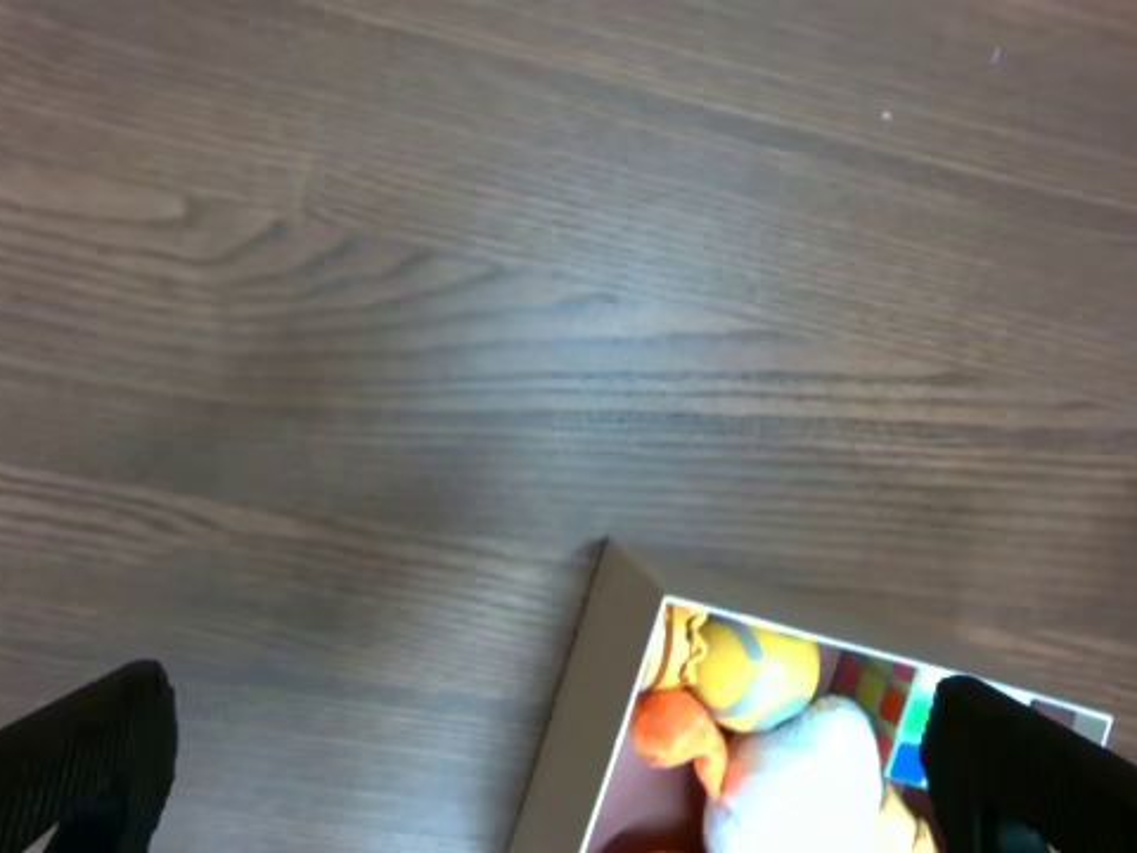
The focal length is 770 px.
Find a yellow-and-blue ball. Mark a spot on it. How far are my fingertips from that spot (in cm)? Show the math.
Where the fingertips would meet: pixel (547, 701), depth: about 9.5 cm
Yellow-and-blue ball: pixel (759, 666), depth: about 30.9 cm
Forward = object depth - fingertip depth = 30.9 - 9.5 = 21.4 cm
Right of the fingertips: about 8.3 cm
Down from the fingertips: about 6.2 cm
Total distance = sqrt(forward^2 + right^2 + down^2) = sqrt(21.4^2 + 8.3^2 + 6.2^2) = 23.8 cm
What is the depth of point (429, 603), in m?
0.34
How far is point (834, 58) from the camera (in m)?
0.35
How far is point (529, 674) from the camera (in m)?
0.35
